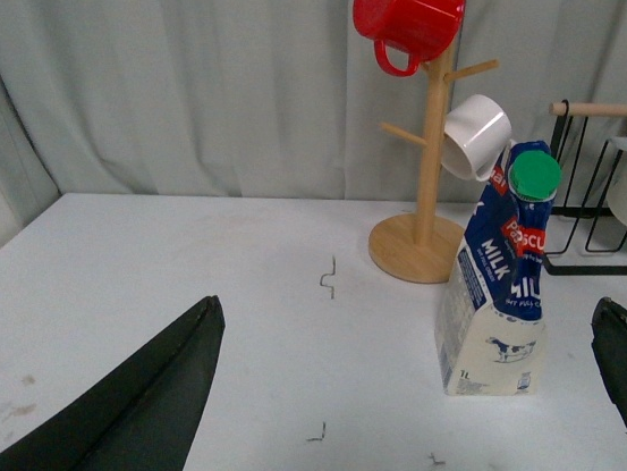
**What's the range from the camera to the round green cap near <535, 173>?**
11.0 in

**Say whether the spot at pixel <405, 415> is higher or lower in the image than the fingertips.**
lower

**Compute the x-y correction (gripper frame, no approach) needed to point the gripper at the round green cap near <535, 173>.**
right by 4.0 in, down by 2.1 in

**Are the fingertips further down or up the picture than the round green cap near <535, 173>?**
down

